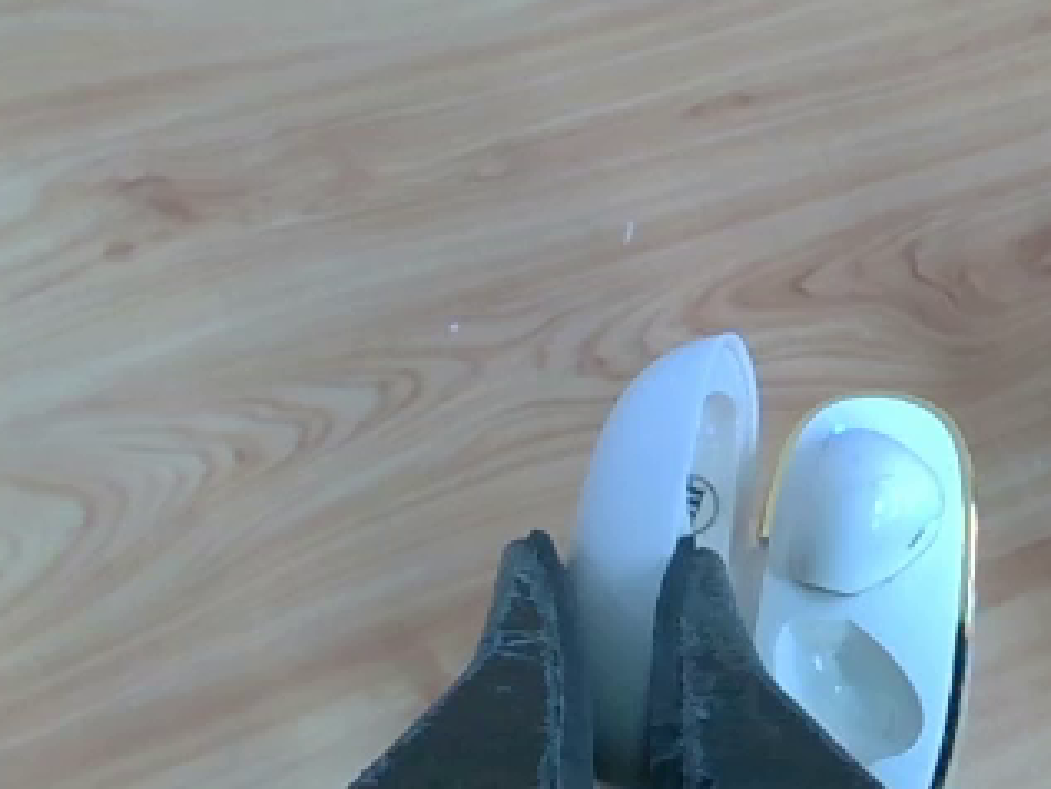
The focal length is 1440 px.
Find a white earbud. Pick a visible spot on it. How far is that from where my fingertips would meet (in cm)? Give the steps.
Where the fingertips would meet: at (628, 576), depth ≈ 14.9 cm
White earbud: at (866, 502), depth ≈ 15.2 cm
Forward = object depth - fingertip depth = 15.2 - 14.9 = 0.3 cm
Right of the fingertips ≈ 2.5 cm
Down from the fingertips ≈ -0.7 cm
Total distance = √(forward² + right² + down²) = √(0.3² + 2.5² + (-0.7)²) = 2.6 cm
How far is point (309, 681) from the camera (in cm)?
40.6
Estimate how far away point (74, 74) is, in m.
0.446
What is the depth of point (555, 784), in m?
0.088
